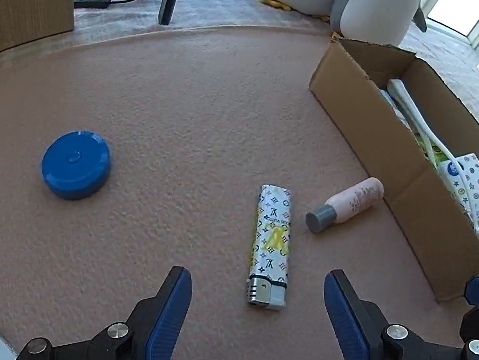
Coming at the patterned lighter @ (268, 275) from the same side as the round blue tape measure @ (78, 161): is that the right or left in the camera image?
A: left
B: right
A: left
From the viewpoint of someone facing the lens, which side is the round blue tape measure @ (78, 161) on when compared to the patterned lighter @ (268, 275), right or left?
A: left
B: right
B: right
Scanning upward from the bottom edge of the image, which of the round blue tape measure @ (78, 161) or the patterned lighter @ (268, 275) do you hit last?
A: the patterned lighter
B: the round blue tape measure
B: the round blue tape measure
